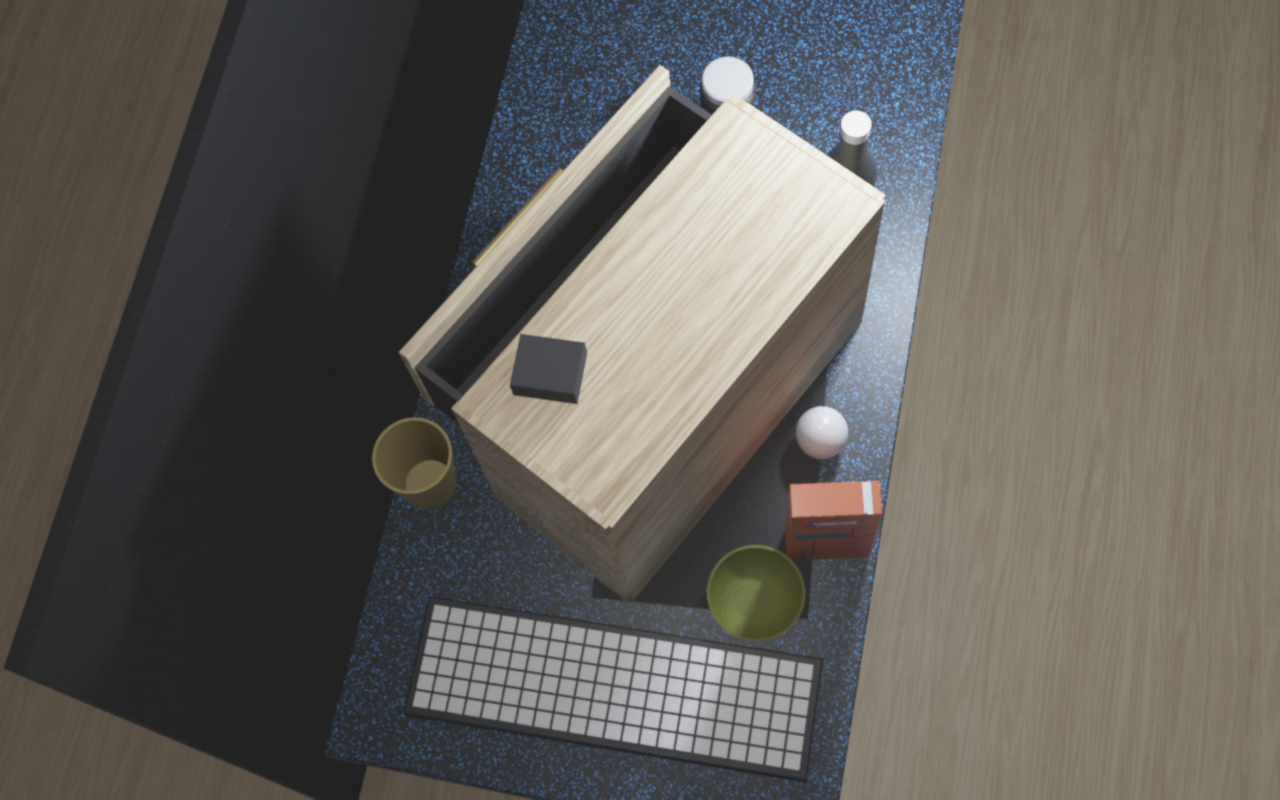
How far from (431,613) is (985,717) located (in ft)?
3.920

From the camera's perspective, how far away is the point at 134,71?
309.5 centimetres

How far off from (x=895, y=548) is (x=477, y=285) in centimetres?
132.3

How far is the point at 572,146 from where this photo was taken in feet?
6.330

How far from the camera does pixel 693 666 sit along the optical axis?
1.686 meters

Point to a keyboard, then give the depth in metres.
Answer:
(616, 688), 1.682 metres

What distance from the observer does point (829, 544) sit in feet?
5.493

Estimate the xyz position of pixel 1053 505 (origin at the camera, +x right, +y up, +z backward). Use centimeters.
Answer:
(70.4, -18.0, -268.9)

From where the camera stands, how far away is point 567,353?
1.476 metres

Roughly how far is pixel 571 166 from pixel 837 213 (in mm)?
271

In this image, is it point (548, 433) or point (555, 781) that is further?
point (555, 781)

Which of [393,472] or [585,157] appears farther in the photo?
[393,472]

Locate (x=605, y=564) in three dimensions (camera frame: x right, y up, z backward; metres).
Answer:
(-0.035, -0.168, -1.617)

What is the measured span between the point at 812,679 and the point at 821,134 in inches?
26.15

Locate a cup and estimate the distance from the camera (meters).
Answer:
(416,462), 1.791 meters

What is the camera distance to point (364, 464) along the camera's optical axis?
7.538 ft

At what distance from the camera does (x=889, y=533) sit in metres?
2.689

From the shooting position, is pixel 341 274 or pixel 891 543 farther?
pixel 891 543

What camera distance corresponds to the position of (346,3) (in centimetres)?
189.9
